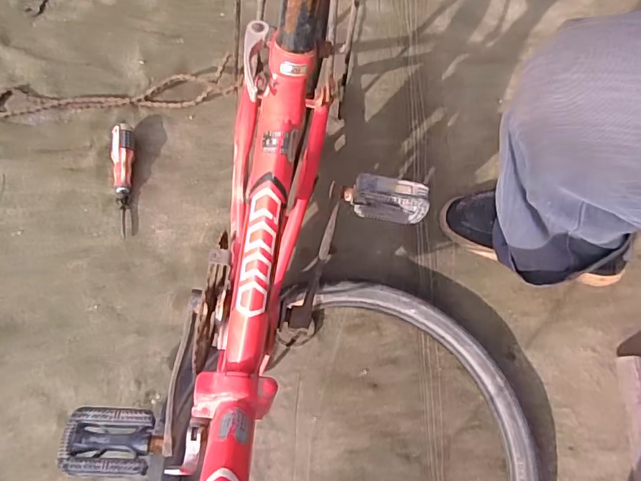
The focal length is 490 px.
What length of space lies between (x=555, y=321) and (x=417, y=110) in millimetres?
396

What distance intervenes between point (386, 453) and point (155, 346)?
33.5 centimetres

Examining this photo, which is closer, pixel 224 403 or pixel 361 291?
pixel 224 403

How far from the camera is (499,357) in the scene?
2.253 ft

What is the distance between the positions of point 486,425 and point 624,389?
19.6cm

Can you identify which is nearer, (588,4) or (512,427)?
(512,427)

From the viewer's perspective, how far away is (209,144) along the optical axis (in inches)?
31.25

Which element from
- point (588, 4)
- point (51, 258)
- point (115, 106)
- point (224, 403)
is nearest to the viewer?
point (224, 403)

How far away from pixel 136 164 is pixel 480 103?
57.9 cm

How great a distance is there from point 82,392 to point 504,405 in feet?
1.777

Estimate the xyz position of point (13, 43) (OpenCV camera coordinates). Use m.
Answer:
(-0.534, -0.343, 0.834)

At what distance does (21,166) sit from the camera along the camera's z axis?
2.421 feet

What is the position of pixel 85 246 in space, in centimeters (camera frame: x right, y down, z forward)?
(-34.1, 0.9, 70.0)

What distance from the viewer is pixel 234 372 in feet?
1.346

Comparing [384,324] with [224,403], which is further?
[384,324]

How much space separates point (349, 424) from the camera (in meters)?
0.639

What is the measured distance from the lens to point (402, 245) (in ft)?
2.447

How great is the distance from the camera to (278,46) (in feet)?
1.213

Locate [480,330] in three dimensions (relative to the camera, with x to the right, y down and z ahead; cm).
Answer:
(22.7, 12.8, 69.7)

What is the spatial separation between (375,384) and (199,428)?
305mm

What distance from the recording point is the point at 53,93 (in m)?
0.795

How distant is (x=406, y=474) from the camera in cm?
62.0

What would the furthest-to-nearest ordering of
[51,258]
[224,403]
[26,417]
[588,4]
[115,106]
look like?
[588,4] → [115,106] → [51,258] → [26,417] → [224,403]
